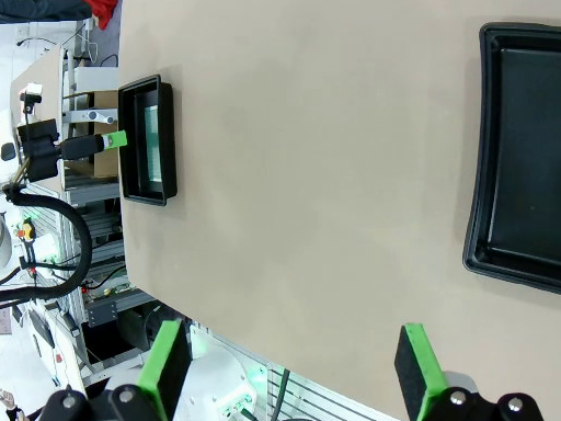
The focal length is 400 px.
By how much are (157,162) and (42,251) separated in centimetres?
124.0

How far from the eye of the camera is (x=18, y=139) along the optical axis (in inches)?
18.70

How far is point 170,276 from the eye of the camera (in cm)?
62.0

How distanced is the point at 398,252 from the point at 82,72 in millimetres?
2257

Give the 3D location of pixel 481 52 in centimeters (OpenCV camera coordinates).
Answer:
(14.6, -11.7, 24.4)

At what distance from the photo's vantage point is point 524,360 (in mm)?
278

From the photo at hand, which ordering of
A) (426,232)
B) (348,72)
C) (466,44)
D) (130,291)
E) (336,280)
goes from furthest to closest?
(130,291)
(336,280)
(348,72)
(426,232)
(466,44)

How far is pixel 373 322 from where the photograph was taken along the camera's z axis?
1.245 ft

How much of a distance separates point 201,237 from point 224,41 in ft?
0.882

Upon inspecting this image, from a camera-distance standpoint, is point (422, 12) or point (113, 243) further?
point (113, 243)

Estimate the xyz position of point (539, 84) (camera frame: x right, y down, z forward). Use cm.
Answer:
(19.8, -9.8, 24.4)

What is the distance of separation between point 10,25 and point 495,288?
343.7 centimetres

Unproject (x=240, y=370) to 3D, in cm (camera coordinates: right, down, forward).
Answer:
(-8.1, 31.9, 73.9)

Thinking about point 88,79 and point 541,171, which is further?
point 88,79

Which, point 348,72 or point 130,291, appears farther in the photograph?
point 130,291

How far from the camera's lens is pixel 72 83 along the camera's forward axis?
79.07 inches

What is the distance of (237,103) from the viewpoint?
0.460 metres

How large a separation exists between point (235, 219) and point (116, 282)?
1.817 meters

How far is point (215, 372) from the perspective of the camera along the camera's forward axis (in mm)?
722

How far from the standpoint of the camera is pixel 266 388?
0.711 metres

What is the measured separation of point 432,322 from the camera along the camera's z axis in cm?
33.6

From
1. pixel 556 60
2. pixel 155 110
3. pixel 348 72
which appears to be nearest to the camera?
pixel 556 60

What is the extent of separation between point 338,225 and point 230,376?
0.485 m
